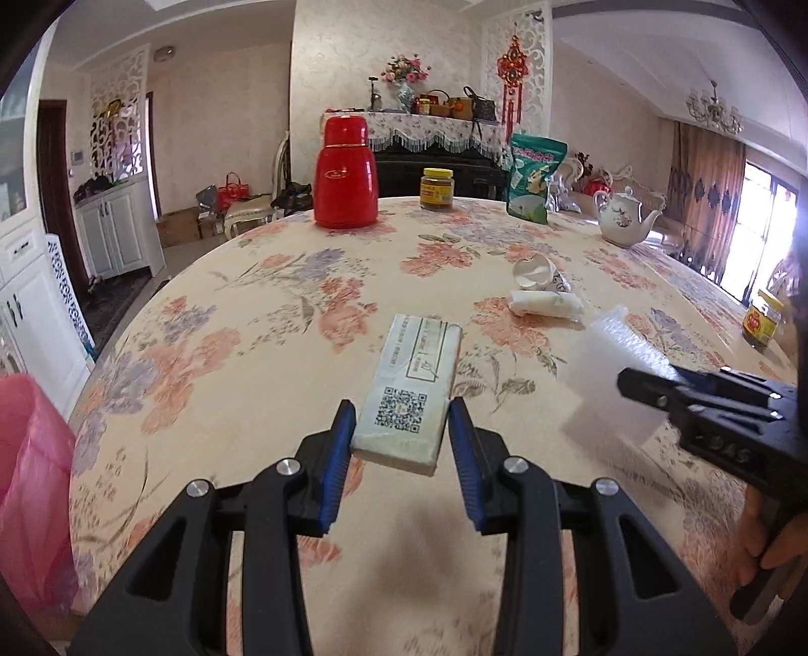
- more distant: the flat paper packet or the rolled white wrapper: the rolled white wrapper
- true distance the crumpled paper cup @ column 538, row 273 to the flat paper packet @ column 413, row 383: 30.1 cm
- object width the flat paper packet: 3.0 cm
